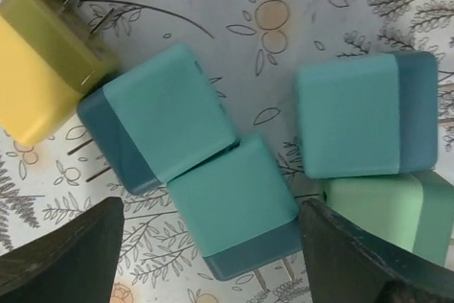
The z-distance from the camera to the teal-blue plug at pixel (x=233, y=198) is 151 millimetres.
The width across the teal-blue plug at pixel (x=233, y=198) works out to 40 millimetres.
